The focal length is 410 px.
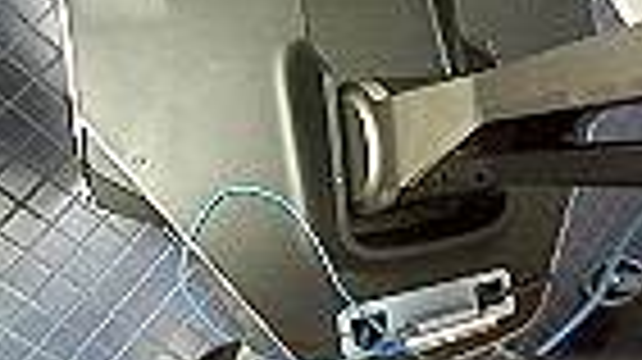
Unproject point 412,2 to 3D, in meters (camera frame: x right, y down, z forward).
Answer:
(0.111, -0.218, 0.524)

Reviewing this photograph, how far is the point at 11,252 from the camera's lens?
577 millimetres

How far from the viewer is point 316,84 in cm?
38.9

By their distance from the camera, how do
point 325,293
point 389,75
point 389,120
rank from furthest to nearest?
1. point 389,75
2. point 325,293
3. point 389,120

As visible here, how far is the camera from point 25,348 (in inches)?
22.99

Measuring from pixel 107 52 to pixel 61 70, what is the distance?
32.1cm

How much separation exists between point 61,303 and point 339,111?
537 mm

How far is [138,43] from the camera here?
1.204 feet

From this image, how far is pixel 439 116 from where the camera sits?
30.7 centimetres

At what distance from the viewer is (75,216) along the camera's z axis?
0.610 m

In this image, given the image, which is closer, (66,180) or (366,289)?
(366,289)

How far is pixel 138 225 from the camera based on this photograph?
2.110ft

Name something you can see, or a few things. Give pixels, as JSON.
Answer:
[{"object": "thin blue cable", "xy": [248, 193]}]

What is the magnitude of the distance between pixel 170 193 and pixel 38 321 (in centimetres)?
43.1

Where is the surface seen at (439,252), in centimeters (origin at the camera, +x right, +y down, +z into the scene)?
(13.0, 8.1, 45.6)

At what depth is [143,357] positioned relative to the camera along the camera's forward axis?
64.8 cm

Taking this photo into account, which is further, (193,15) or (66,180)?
(66,180)

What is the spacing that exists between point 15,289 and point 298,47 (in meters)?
0.554
